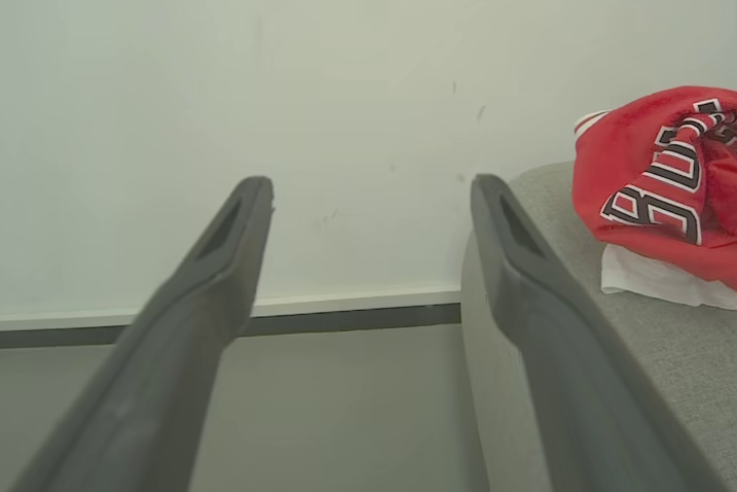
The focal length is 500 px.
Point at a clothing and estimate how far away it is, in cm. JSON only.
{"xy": [701, 192], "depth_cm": 29.2}
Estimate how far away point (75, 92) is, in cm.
65.1
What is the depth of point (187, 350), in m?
0.07
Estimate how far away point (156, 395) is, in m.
0.07
